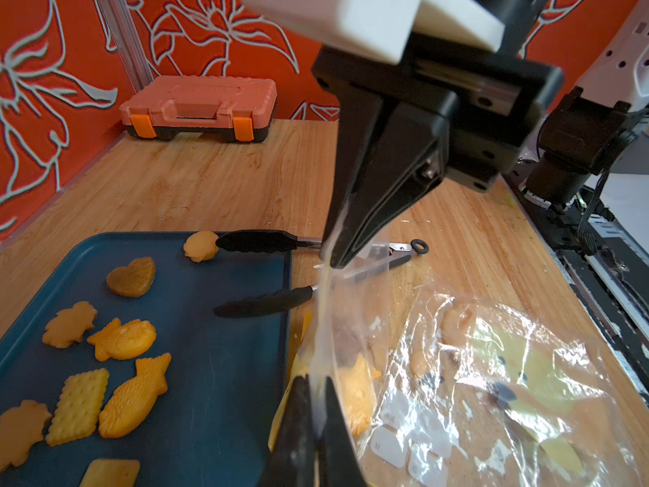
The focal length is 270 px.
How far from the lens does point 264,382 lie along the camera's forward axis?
9.65 inches

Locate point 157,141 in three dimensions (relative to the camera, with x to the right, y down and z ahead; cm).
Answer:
(-32.9, -18.8, 52.3)

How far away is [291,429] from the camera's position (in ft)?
0.236

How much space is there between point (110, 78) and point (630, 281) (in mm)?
911

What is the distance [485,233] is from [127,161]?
1.962 ft

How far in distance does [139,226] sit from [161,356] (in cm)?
20.3

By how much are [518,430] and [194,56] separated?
79.6 cm

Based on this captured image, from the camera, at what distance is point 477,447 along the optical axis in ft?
0.737

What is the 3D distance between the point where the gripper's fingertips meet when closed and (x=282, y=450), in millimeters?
31

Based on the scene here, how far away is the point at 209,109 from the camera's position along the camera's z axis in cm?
50.7

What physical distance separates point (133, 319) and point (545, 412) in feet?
1.293

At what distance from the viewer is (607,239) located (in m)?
0.383

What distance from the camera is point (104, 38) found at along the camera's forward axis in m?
0.522

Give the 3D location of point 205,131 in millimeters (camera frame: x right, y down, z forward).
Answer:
(-238, -210, 530)

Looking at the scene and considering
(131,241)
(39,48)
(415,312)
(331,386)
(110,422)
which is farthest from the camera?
(39,48)

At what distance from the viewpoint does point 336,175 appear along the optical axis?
14.4cm

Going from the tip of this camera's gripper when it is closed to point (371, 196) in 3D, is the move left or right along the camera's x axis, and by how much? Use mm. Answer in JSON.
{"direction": "right", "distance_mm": 26}

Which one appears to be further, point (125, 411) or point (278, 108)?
point (278, 108)

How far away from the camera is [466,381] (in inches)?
10.08

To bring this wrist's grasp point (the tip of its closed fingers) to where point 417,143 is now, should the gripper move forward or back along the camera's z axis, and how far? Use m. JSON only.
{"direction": "forward", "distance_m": 0.025}

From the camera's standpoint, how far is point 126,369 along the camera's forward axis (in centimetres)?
24.6

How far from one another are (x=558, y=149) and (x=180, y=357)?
51.1 cm

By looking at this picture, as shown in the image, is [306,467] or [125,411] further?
[125,411]

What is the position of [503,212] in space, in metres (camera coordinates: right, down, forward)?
(0.269, -0.044, 0.418)

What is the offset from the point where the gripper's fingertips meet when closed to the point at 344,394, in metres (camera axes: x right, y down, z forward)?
(0.019, 0.068, 0.132)

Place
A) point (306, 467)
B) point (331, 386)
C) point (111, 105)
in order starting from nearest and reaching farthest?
1. point (306, 467)
2. point (331, 386)
3. point (111, 105)
